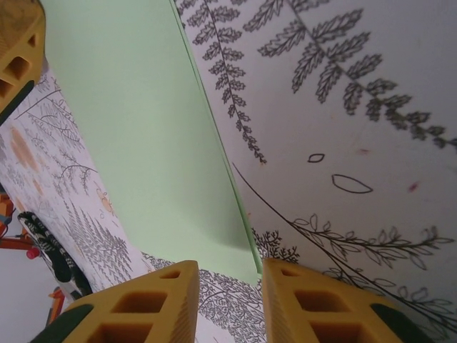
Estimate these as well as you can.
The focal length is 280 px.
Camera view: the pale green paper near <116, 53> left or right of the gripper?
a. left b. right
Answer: a. left
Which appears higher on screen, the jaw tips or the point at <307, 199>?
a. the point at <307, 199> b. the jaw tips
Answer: a. the point at <307, 199>
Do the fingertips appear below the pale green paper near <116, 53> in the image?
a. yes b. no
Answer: a. yes
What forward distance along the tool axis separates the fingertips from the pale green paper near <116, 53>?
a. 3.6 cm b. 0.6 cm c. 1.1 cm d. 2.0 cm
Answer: a. 3.6 cm
